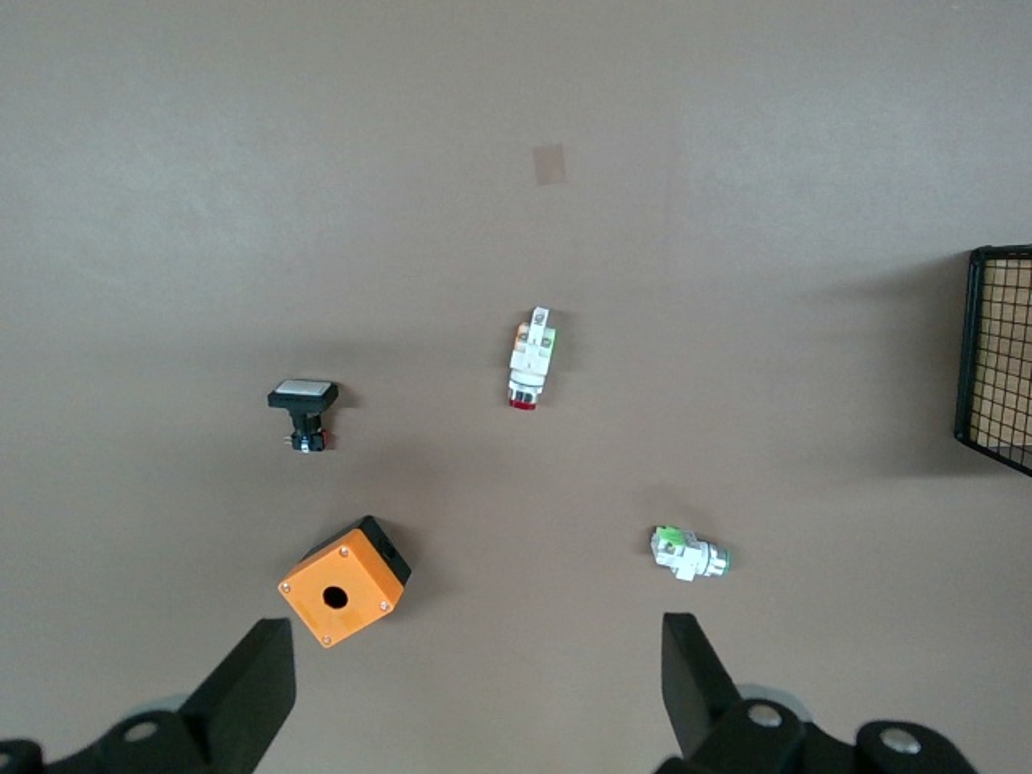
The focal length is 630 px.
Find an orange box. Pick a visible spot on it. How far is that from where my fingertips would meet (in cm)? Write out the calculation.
Where the fingertips would meet: at (481, 630), depth ≈ 16.4 cm
Orange box: at (349, 581), depth ≈ 52.3 cm
Ahead = object depth - fingertip depth = 52.3 - 16.4 = 35.9 cm
Right of the fingertips ≈ -13.4 cm
Down from the fingertips ≈ 9.5 cm
Total distance = √(ahead² + right² + down²) = √(35.9² + (-13.4)² + 9.5²) = 39.5 cm
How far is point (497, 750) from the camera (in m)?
0.624
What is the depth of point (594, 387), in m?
0.531
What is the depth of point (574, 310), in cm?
51.7
